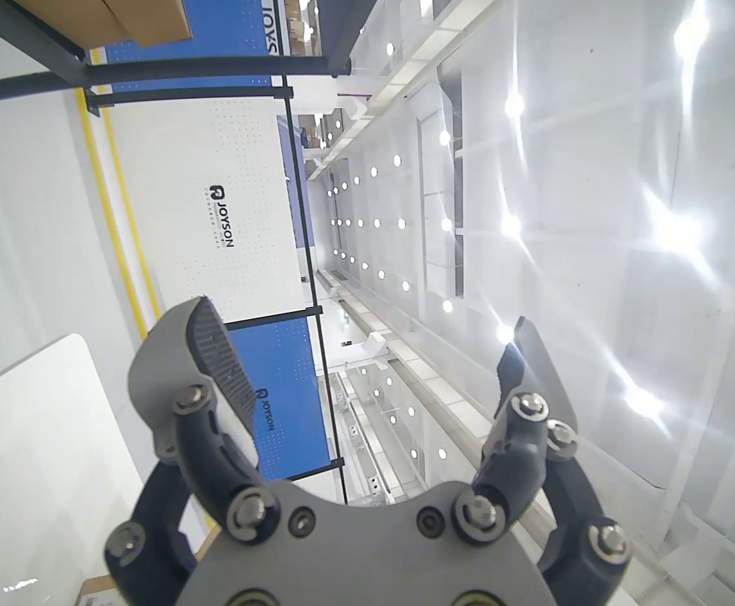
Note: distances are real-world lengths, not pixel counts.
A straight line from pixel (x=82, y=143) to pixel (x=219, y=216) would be 78 cm long.
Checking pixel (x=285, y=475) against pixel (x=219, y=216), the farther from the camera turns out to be pixel (x=285, y=475).
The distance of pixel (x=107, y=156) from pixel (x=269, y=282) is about 121 cm.
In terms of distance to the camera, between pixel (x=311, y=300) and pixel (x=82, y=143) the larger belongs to pixel (x=311, y=300).
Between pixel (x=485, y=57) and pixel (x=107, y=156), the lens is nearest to pixel (x=107, y=156).
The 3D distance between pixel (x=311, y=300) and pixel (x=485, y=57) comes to 732 cm.
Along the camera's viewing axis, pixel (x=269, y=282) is 224 cm out.
